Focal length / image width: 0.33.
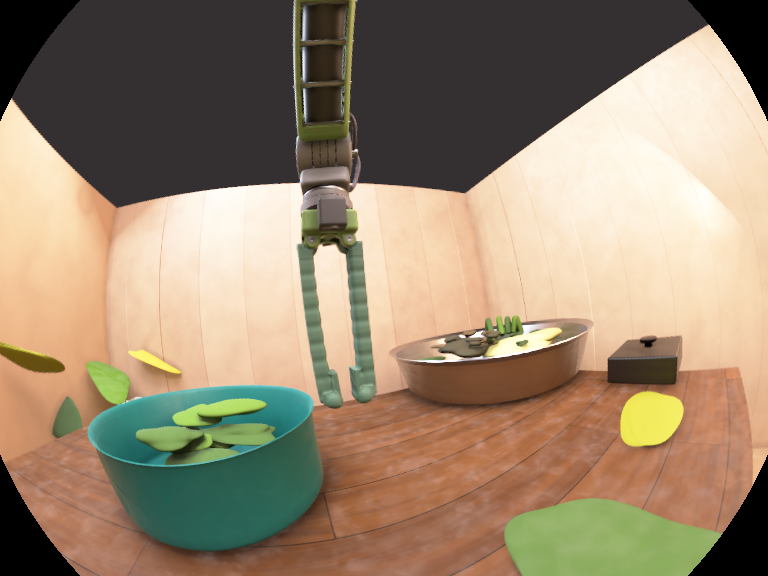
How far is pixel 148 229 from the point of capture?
1.353 metres

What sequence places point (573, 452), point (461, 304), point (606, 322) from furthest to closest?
point (461, 304) > point (606, 322) > point (573, 452)

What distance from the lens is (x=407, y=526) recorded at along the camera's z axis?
267 mm

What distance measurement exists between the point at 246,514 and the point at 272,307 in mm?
1551

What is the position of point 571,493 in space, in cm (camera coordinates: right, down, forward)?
(30.2, 33.1, 22.7)

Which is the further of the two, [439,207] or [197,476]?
[439,207]

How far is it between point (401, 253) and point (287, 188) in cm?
106.7

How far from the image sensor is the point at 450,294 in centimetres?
212.4

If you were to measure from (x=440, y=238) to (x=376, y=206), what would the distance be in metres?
0.634

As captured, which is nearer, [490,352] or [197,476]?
[197,476]

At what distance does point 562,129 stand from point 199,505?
90.52 inches

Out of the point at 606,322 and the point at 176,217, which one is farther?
the point at 176,217

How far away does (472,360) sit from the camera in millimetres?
685

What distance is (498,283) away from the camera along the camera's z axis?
210.4 cm

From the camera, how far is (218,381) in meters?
1.417

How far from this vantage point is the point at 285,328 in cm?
164.6

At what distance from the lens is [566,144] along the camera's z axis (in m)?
1.224

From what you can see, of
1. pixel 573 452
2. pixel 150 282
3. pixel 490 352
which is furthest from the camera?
pixel 150 282

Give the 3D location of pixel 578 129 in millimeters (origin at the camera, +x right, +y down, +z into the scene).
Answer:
(1306, -1064, 1095)

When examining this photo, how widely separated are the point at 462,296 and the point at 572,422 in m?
1.756

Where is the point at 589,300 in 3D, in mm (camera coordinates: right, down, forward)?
(1343, 82, 1265)

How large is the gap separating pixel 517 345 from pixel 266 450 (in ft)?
3.289

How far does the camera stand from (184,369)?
1337 mm
